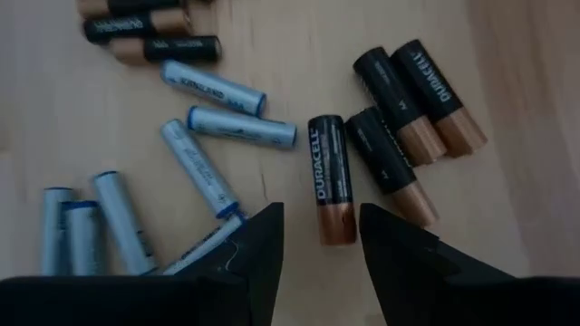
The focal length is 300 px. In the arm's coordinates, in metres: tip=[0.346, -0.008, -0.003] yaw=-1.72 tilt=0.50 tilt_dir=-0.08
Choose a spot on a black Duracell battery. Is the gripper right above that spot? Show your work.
Black Duracell battery: pixel (333, 189)
Where the gripper would land: (320, 215)
Error right in the image ≈ 0.005 m
Error up in the image ≈ 0.009 m
Image right, in the arm's axes = (cos(yaw), sin(yaw)) = (cos(-1.72), sin(-1.72)) = (-0.149, -0.989)
Image up, in the arm's axes = (-sin(yaw), cos(yaw)) = (0.989, -0.149)
Move = error right * image right + error up * image up = 0.005 * (-0.149, -0.989) + 0.009 * (0.989, -0.149) = (0.008, -0.006) m
New position = tip + move = (0.346, -0.008) + (0.008, -0.006) = (0.354, -0.014) m
Distance to move = sqrt(0.008^2 + (-0.006)^2) = 0.010 m
Lined up (within 0.02 m)? 0.010 < 0.02, so yes
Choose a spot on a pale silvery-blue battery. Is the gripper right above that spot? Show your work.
Pale silvery-blue battery: pixel (216, 122)
Where the gripper would land: (320, 215)
Error right in the image ≈ -0.040 m
Error up in the image ≈ 0.035 m
Image right, in the arm's axes = (cos(yaw), sin(yaw)) = (cos(-1.72), sin(-1.72)) = (-0.149, -0.989)
Image up, in the arm's axes = (-sin(yaw), cos(yaw)) = (0.989, -0.149)
Move = error right * image right + error up * image up = -0.040 * (-0.149, -0.989) + 0.035 * (0.989, -0.149) = (0.041, 0.034) m
New position = tip + move = (0.346, -0.008) + (0.041, 0.034) = (0.387, 0.026) m
Distance to move = sqrt(0.041^2 + 0.034^2) = 0.053 m
Lined up (within 0.02 m)? 0.053 >= 0.02, so no
